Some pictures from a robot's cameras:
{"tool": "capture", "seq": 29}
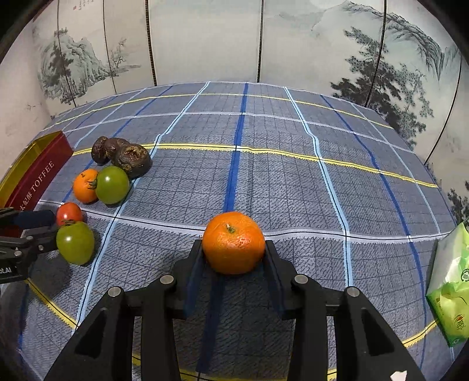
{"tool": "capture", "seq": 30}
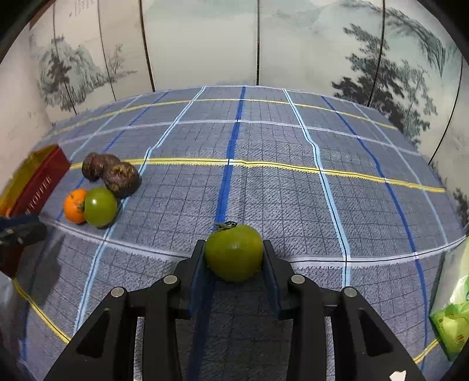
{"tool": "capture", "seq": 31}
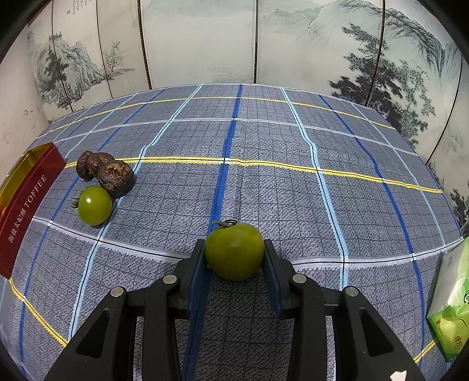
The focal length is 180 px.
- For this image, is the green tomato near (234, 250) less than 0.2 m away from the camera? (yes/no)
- yes
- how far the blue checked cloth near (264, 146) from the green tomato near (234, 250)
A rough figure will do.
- 0.15 m
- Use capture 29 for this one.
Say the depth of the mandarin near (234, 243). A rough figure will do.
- 0.10 m
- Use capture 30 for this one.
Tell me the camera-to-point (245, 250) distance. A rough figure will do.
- 0.10 m
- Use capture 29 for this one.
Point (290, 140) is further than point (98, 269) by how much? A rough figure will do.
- 0.11 m
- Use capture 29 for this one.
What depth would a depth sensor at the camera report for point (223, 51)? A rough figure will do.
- 0.58 m
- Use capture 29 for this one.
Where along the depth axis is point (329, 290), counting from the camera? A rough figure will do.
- 0.07 m
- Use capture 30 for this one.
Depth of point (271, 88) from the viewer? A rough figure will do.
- 0.39 m
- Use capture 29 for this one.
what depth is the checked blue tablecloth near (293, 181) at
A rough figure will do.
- 0.17 m
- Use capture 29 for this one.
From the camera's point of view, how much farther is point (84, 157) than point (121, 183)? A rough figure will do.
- 0.07 m
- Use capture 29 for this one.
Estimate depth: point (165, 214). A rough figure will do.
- 0.15 m
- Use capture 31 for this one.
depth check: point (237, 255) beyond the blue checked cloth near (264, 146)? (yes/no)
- no
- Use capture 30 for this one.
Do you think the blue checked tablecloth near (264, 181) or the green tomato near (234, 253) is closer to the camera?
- the green tomato
